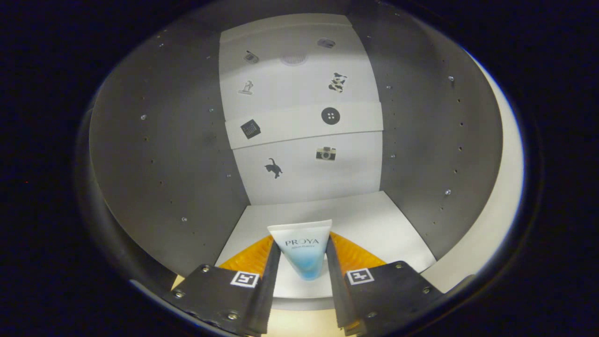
the back wall at (303,178) vs the cabinet floor at (374,224) nearer: The cabinet floor
Euclidean distance the tube at (302,248) to the back wall at (303,178): 24.3 centimeters
the spot at (320,243) compared to the shelf at (290,126), nearer: The spot at (320,243)
viewer distance to the cat sticker at (273,168): 34.5 centimeters
nearer item, the spot at (403,165) vs the tube at (302,248): The tube at (302,248)
the spot at (255,172) distance from viewpoint: 35.0 centimeters
camera depth of the spot at (303,262): 12.4 centimeters
